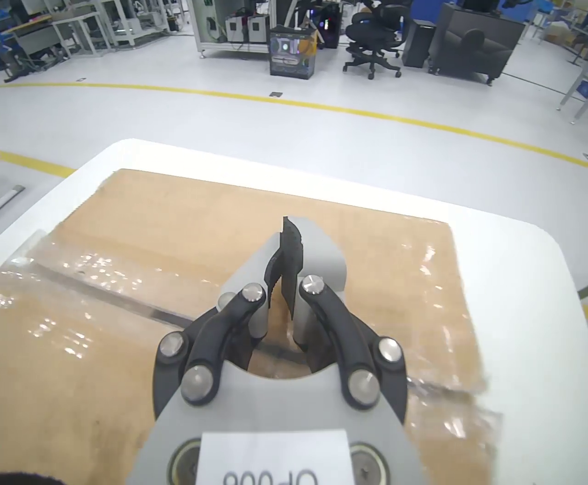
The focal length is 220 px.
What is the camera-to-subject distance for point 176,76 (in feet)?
7.97

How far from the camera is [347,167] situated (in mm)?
1448

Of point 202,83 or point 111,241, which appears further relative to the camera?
point 202,83

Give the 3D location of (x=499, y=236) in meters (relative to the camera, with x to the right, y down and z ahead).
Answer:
(0.372, 0.000, 0.359)

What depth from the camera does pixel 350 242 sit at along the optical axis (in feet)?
0.54

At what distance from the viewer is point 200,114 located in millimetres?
1895

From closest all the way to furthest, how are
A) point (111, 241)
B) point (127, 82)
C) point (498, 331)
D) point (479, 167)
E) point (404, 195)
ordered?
point (111, 241), point (498, 331), point (404, 195), point (479, 167), point (127, 82)

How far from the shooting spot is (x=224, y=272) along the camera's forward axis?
152mm

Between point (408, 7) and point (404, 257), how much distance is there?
10.328ft

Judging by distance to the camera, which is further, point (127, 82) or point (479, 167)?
point (127, 82)

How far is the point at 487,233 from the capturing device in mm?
363

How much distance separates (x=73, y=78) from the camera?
257.6cm

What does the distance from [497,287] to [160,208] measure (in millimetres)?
452

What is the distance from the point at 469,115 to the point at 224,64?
2.75 m

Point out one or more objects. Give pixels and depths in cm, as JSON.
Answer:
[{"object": "cardboard", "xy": [184, 215], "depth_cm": 18.5}]

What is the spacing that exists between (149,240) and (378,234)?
177mm

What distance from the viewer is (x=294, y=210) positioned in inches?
7.29

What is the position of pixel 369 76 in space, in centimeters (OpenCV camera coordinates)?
(92.9, -177.4, 235.2)
